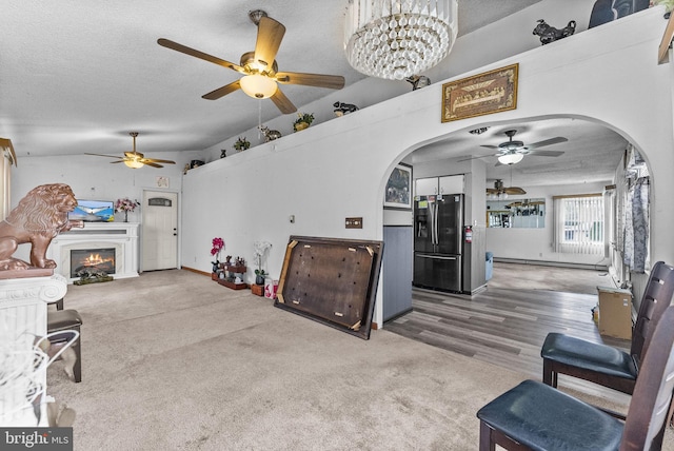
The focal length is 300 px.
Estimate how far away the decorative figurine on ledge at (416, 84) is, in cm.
339.6
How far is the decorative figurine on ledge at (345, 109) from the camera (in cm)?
420.3
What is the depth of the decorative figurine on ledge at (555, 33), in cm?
258.4
